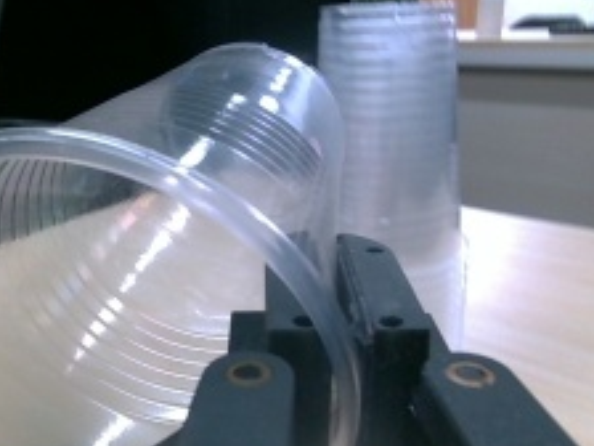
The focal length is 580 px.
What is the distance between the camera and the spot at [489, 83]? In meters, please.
1.56 m

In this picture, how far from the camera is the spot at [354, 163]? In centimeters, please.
21 cm

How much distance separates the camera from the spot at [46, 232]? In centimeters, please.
17 cm

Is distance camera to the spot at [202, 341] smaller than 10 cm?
no

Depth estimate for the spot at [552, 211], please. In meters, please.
1.54 m

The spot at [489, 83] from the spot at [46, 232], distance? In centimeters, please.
155 cm

